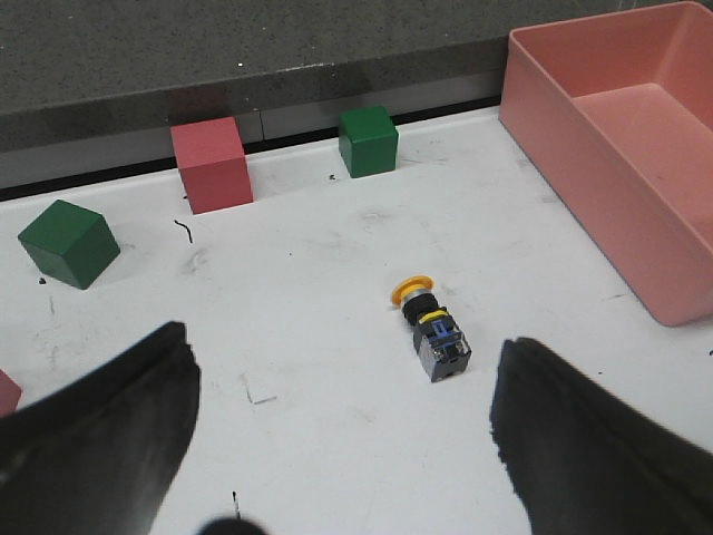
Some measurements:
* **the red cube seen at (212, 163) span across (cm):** 5.7
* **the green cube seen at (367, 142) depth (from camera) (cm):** 52.4
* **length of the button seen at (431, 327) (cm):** 8.0
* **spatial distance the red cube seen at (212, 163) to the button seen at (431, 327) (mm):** 237
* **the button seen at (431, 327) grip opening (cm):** 3.3
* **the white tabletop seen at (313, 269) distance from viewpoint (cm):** 48.1
